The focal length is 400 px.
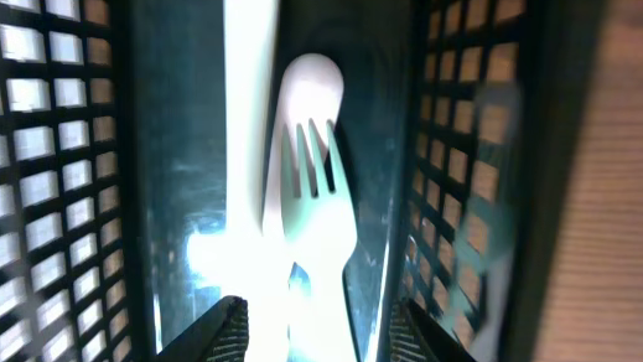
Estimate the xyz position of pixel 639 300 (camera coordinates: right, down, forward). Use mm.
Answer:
(134, 50, 169)

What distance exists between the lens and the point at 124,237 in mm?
150

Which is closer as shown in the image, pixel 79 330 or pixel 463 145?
pixel 463 145

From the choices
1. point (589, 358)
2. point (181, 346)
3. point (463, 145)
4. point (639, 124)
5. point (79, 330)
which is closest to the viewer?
point (181, 346)

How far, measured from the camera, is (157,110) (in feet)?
0.50

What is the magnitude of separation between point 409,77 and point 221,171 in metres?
0.08

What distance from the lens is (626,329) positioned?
0.564ft

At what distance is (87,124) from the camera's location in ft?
0.41

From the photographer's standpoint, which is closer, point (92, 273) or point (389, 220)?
point (92, 273)

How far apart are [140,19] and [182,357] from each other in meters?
0.12

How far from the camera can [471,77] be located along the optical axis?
9.7 cm

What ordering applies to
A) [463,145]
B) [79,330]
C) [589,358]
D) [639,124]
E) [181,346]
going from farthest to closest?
1. [589,358]
2. [639,124]
3. [79,330]
4. [463,145]
5. [181,346]

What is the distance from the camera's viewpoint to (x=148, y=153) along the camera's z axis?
0.508 ft

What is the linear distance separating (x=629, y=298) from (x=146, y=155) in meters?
0.21

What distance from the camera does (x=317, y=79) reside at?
0.14 metres

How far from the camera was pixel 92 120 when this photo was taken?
127mm

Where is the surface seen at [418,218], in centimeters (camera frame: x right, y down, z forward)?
(3.2, 1.2, 13.4)

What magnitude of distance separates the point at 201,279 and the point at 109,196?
52 millimetres

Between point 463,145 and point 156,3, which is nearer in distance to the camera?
point 463,145

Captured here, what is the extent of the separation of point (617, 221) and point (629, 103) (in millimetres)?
46

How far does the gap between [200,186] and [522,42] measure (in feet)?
0.41

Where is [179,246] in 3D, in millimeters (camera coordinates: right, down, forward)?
(-59, 27, 165)

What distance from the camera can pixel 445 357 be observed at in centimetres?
7.0
